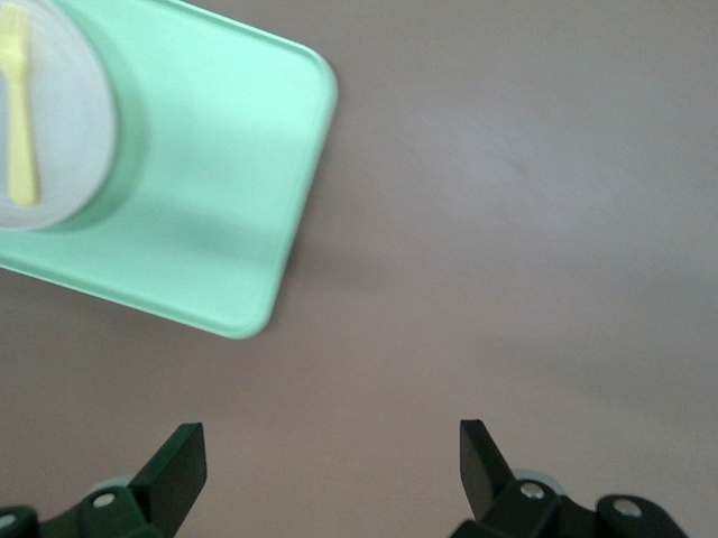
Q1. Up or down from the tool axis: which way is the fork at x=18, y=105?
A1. In gripper coordinates, pointing straight at the fork at x=18, y=105 requires the gripper to move up.

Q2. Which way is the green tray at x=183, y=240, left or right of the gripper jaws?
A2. I'd say left.

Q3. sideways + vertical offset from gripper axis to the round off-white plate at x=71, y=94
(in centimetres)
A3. The gripper should go 22.7 cm left and 18.2 cm up.

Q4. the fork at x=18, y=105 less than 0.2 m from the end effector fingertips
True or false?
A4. false

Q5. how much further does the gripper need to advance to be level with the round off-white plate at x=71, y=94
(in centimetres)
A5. About 21.5 cm along the axis.

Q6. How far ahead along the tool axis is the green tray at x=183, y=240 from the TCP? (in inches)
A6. 9.2 in along the approach axis.

